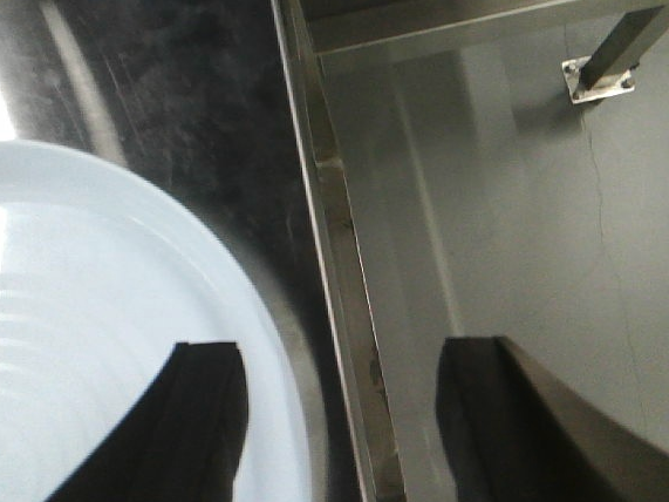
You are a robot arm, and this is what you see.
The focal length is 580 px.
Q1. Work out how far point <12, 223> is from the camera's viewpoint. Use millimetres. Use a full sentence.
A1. From the viewpoint of this photo, point <12, 223> is 171mm away.

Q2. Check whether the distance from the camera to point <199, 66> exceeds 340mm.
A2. Nope

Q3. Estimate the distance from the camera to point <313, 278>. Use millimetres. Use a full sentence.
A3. Measured from the camera, point <313, 278> is 167mm away.

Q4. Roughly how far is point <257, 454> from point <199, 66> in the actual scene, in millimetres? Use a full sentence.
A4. In the real scene, point <257, 454> and point <199, 66> are separated by 117mm, point to point.

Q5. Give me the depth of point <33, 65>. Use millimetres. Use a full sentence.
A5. From the look of it, point <33, 65> is 188mm from the camera.

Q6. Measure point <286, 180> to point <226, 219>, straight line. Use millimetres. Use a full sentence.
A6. The real-world distance between point <286, 180> and point <226, 219> is approximately 21mm.

